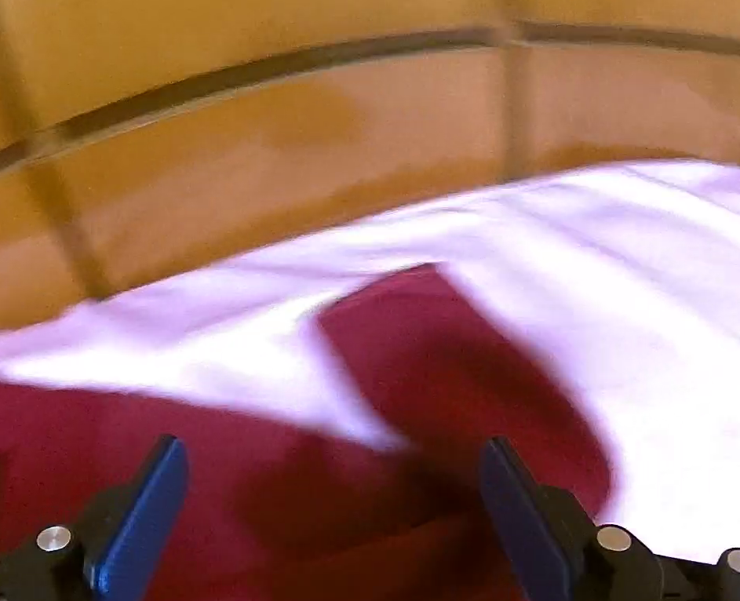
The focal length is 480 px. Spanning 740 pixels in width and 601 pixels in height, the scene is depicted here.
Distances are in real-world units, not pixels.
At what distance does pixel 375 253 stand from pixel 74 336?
21.9cm

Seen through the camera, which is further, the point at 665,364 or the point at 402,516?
the point at 665,364

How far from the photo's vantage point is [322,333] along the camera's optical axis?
273 mm

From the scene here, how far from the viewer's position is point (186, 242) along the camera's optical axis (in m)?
0.404

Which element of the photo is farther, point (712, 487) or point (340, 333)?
point (340, 333)

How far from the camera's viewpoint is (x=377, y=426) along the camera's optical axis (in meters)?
0.221

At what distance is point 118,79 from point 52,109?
61 millimetres

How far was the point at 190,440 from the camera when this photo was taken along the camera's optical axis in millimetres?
216

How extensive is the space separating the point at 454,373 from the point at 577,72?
1.148 ft

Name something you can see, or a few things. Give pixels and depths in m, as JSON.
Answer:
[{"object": "sleeve", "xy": [438, 361], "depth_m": 0.245}, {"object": "bedcover", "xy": [728, 345], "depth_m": 0.244}]

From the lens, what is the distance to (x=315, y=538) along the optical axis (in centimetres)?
17.8

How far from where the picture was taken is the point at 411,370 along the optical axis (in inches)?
9.54

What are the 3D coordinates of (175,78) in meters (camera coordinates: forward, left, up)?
(0.320, 0.145, 0.172)

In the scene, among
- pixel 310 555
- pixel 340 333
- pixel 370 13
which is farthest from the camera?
pixel 370 13

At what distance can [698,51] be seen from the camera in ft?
1.362

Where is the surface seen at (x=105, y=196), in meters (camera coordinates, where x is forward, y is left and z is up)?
(0.358, 0.221, 0.090)

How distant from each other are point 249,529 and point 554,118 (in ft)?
1.440

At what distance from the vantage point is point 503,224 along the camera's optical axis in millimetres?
351
